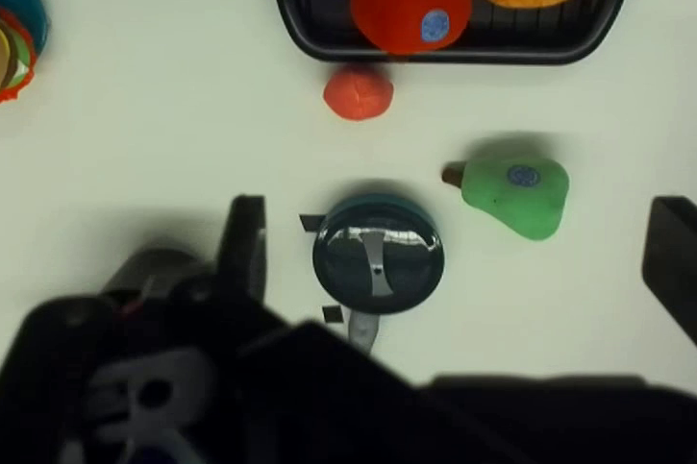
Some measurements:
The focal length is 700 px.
The green plush pear located at <515, 187>: how wide? Measure in centimetres.

5.3 centimeters.

How much length does the green plush pear located at <515, 187> have? Measure in centimetres.

7.8 centimeters.

